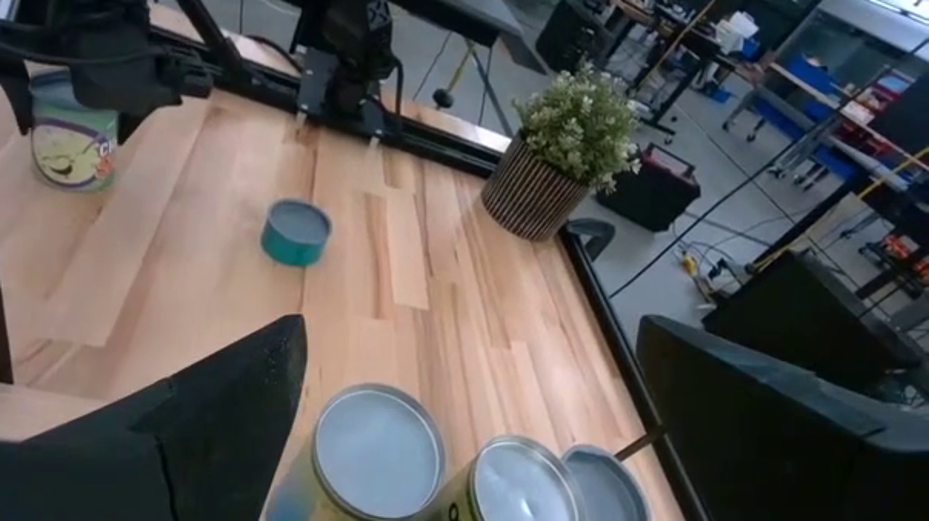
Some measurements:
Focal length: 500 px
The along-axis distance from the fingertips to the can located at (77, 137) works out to 31.9 cm.
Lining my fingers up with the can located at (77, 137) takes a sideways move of 30.5 cm to the left.
